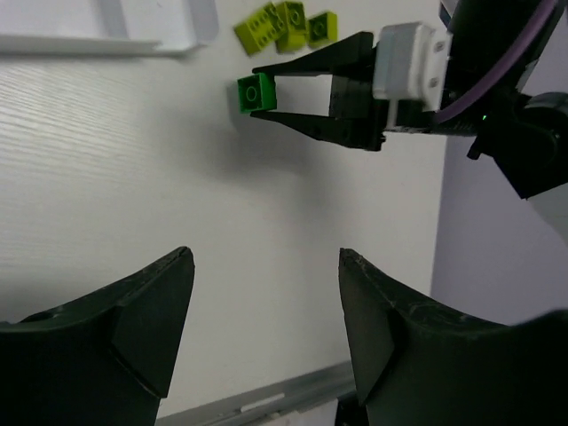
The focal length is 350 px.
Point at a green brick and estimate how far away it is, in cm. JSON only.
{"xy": [257, 88], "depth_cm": 31.8}
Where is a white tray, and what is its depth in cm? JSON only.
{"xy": [46, 27], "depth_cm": 23.2}
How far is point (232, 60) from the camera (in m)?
0.346
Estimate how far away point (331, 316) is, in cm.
50.0
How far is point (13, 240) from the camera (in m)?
0.231
